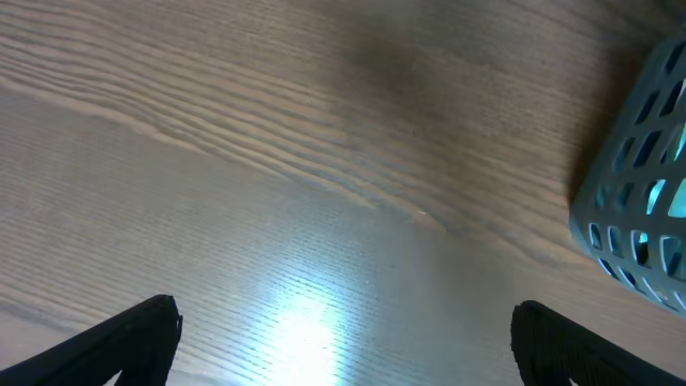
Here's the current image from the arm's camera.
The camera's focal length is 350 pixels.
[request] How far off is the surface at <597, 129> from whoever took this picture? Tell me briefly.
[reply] Somewhere near 28.6 centimetres.
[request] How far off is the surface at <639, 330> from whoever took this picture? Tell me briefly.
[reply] Somewhere near 28.9 centimetres.
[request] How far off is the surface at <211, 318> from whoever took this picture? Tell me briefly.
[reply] Somewhere near 30.1 centimetres.
